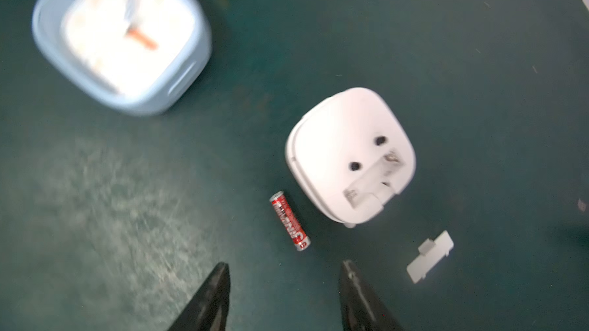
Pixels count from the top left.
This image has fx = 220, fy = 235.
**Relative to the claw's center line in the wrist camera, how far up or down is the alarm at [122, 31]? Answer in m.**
Nudge it 0.089 metres up.

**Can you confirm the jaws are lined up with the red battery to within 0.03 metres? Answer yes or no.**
No.

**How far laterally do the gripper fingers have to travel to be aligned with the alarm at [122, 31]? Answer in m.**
For the alarm at [122, 31]: 0.112 metres left.

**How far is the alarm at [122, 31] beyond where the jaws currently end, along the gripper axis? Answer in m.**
About 0.111 metres, forward only.

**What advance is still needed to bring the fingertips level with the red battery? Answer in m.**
That'd be 0.081 metres.

